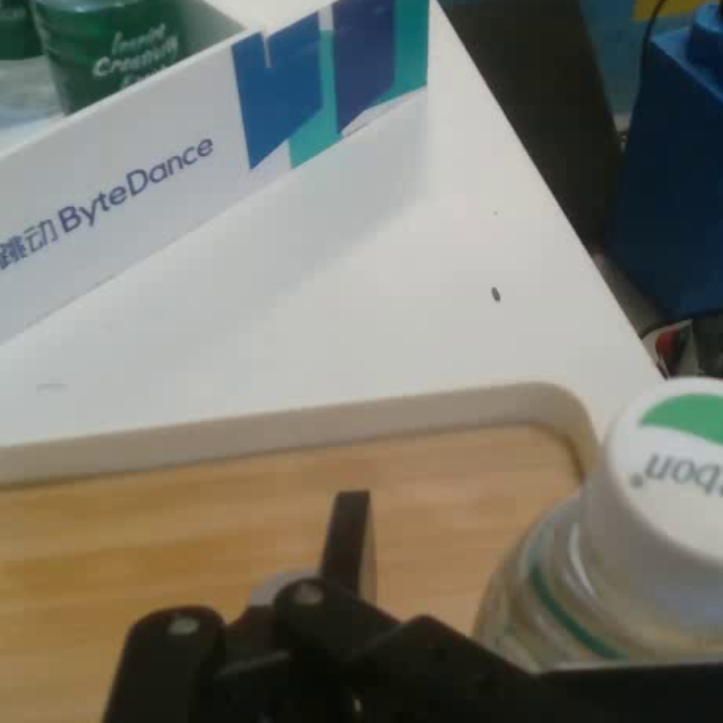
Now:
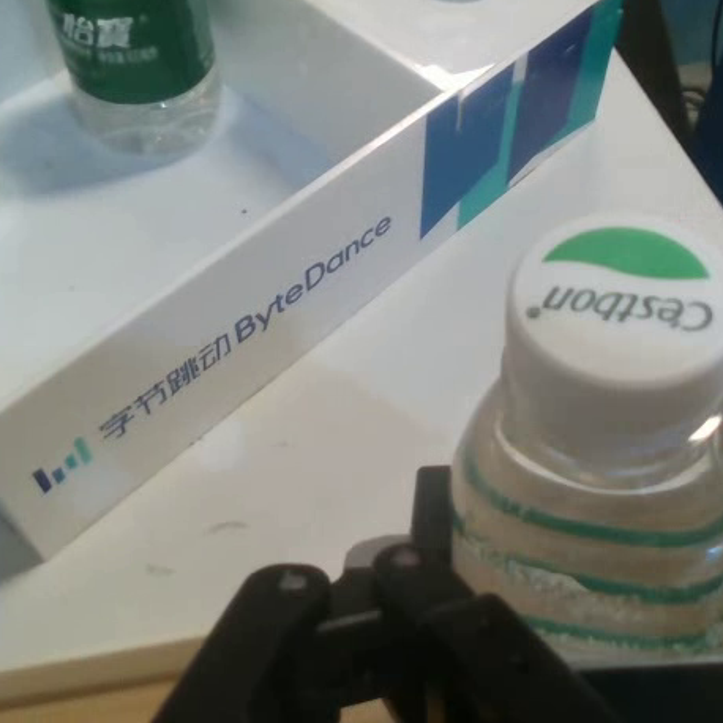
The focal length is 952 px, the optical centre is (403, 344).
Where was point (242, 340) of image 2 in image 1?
[68, 230]
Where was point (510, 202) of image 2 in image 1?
[342, 149]
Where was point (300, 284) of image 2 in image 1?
[123, 187]
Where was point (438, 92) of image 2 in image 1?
[242, 29]
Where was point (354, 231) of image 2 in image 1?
[173, 146]
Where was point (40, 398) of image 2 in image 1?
out of view
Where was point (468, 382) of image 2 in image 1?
[280, 282]
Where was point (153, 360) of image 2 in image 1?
out of view
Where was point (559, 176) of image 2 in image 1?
[389, 129]
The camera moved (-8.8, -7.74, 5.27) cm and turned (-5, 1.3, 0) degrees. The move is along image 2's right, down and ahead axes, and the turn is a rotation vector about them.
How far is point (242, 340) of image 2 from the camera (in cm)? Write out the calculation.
In image 1: (68, 230)
Lens distortion: small
Corrected for the turn = (68, 230) rotated by (5, -1.3, 0) degrees = (38, 143)
Parallax in x = 38 - 242 = -204 px
Pixels from centre = 38 - 403 = -365 px
Depth = (focal length * move right - pixels from centre * move ahead) / parallax = (952 * (-8.8) - (-365) * 5.27) / (-204) = (-8377.6 - (-1923.55)) / (-204) = -6454.05 / (-204) = 31.6 cm
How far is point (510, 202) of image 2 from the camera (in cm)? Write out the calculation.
In image 1: (342, 149)
Lens distortion: small
Corrected for the turn = (342, 149) rotated by (5, -1.3, 0) degrees = (319, 60)
Parallax in x = 319 - 510 = -191 px
Pixels from centre = 319 - 403 = -84 px
Depth = (focal length * move right - pixels from centre * move ahead) / parallax = (952 * (-8.8) - (-84) * 5.27) / (-191) = (-8377.6 - (-442.68)) / (-191) = -7934.92 / (-191) = 41.5 cm
